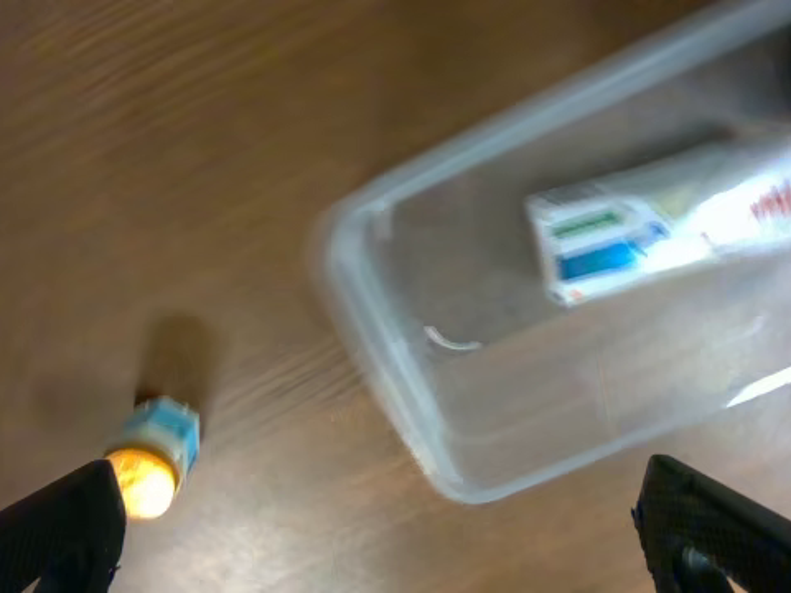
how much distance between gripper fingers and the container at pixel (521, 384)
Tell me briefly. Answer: Roughly 232 millimeters.
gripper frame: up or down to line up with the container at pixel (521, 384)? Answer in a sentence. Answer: It's down in the gripper's frame.
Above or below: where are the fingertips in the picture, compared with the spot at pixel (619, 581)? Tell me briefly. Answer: The fingertips appear above the spot at pixel (619, 581) in the picture.
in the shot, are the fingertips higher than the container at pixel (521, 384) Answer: No.
